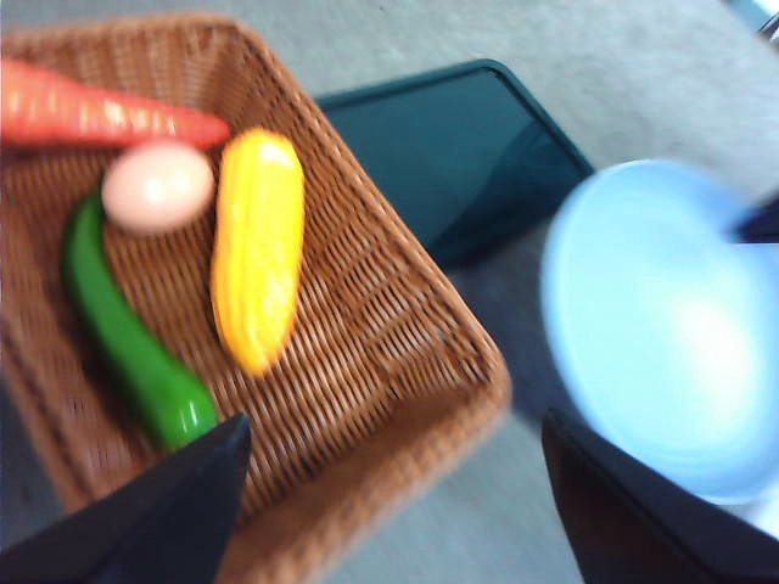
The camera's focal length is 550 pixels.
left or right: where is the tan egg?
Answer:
left
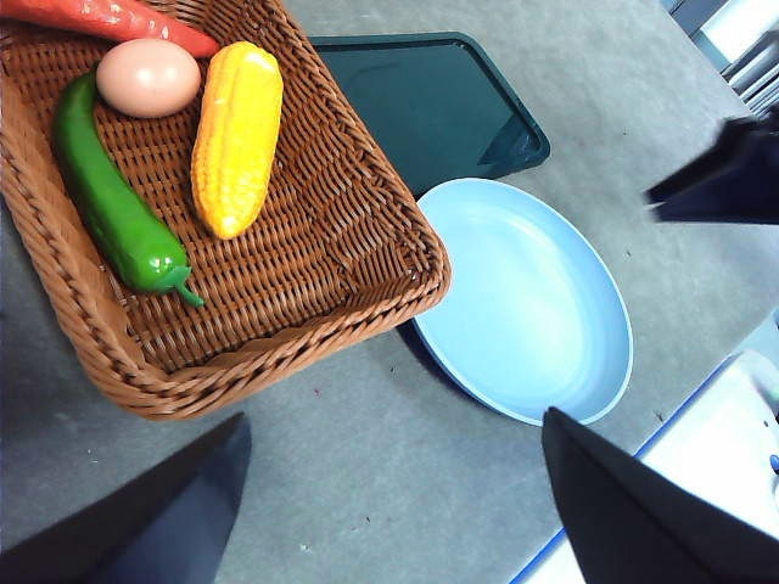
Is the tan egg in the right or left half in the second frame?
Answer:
left
